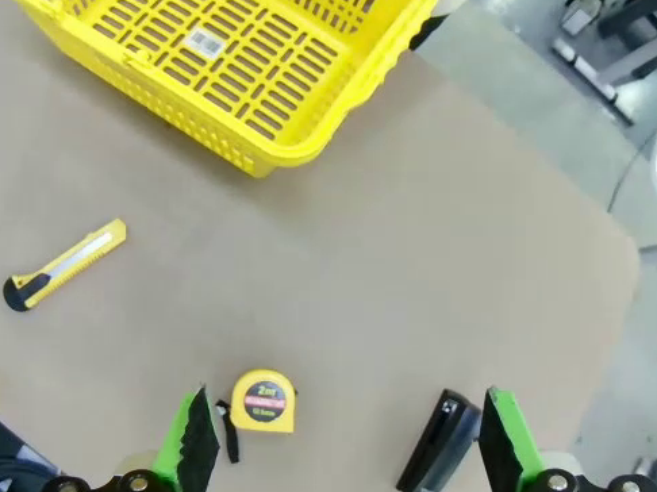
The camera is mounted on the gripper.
How far apart, point to point, are the black strap at column 231, row 437 and the black stapler at column 438, row 446, in centimeters?
Roughly 20.0 cm.
Depth-wise, the black stapler at column 438, row 446 or the spot at column 557, row 107: which comes first?
That's the black stapler at column 438, row 446.
Is the separation between the black strap at column 231, row 437 and the camera under 93 cm? (yes/no)
Yes
Guess how far the spot at column 633, row 157 is from the lens. [centimeters]
That's 176.9 cm.
